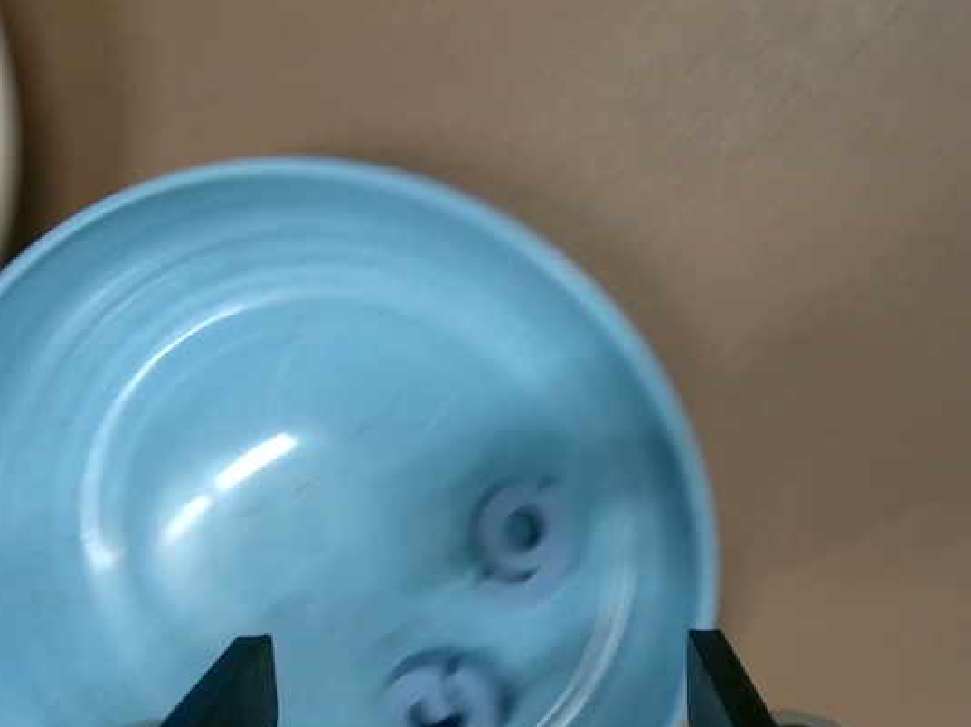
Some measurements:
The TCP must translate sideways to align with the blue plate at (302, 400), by five centimetres left.
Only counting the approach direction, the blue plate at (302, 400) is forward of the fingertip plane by three centimetres.
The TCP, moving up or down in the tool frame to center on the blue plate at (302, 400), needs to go five centimetres up.
